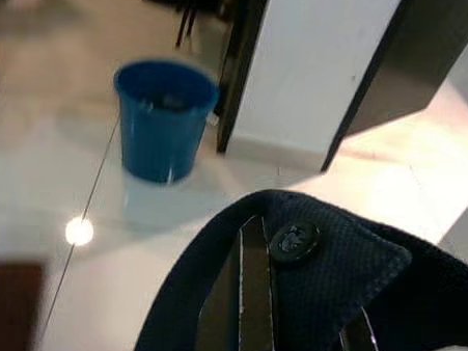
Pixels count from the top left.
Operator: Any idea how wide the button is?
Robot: about 1.0 cm
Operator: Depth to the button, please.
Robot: about 8.1 cm
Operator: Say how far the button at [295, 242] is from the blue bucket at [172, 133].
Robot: about 96.3 cm
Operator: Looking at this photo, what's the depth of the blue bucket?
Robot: about 102.1 cm
